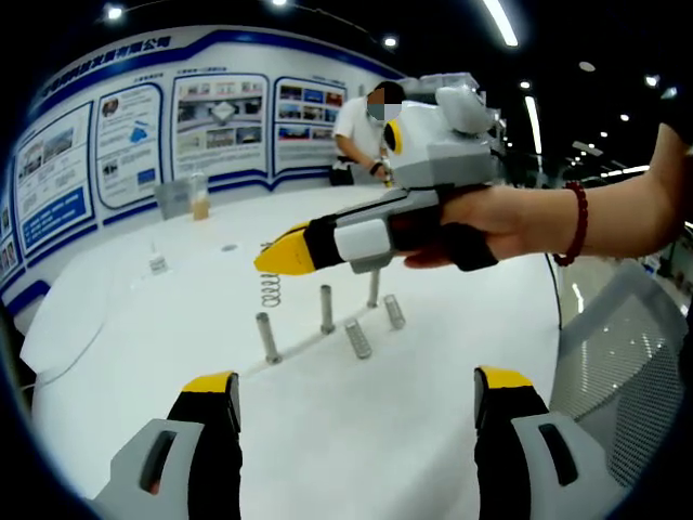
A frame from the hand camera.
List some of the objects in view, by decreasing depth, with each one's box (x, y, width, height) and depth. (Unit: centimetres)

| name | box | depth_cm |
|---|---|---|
| gray mesh chair | [155, 180, 36, 40] | 119.2 |
| small white bottle | [149, 244, 19, 31] | 33.2 |
| metal spring | [261, 243, 21, 65] | 33.1 |
| metal rod | [367, 270, 13, 39] | 28.8 |
| metal rod | [384, 295, 22, 34] | 27.6 |
| metal rod | [321, 285, 14, 50] | 25.1 |
| metal rod | [345, 320, 27, 40] | 24.6 |
| metal rod | [257, 312, 25, 52] | 20.5 |

